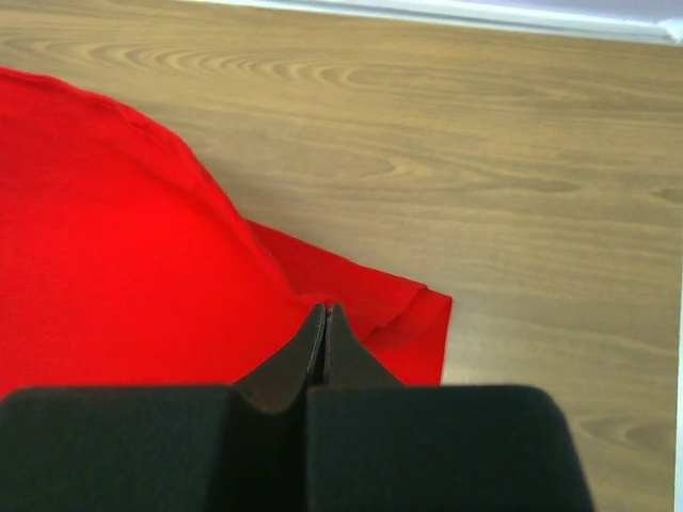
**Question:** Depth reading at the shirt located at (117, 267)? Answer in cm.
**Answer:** 31.3 centimetres.

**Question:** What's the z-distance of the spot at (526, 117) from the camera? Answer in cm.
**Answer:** 32.0 centimetres.

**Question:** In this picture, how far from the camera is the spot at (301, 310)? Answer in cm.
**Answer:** 29.0 centimetres.

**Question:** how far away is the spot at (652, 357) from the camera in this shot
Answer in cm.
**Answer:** 27.3 centimetres.

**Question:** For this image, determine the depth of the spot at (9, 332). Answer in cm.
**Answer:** 30.8 centimetres.

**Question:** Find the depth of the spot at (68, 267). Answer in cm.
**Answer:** 31.6 centimetres.

